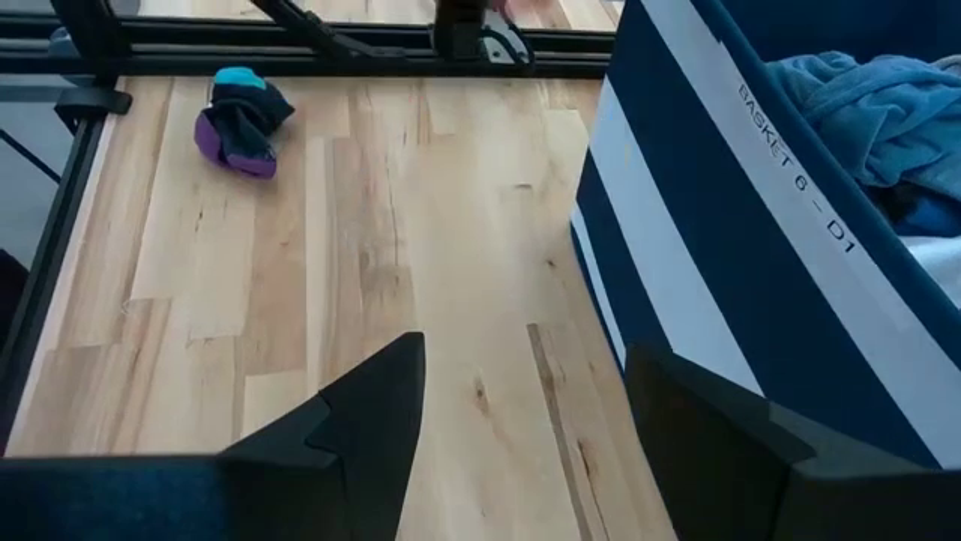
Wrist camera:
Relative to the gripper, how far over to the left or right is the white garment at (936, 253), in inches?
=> The lateral shift required before the jaws line up with the white garment at (936, 253) is 8 in right.
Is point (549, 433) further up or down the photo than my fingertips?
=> Point (549, 433) is further down in the photo.
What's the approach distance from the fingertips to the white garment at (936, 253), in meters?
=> The gripper's remaining advance to be level with the white garment at (936, 253) is 0.13 m.
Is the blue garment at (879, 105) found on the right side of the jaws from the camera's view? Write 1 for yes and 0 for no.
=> 1
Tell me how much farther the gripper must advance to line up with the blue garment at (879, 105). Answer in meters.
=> The approach-axis offset between the TCP and the blue garment at (879, 105) is 0.17 m.
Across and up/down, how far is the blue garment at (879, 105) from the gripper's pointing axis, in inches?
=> The in-plane displacement from the gripper axis to the blue garment at (879, 105) amounts to 8 in right and 2 in up.
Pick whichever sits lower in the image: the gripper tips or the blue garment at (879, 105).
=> The gripper tips are lower in the image.
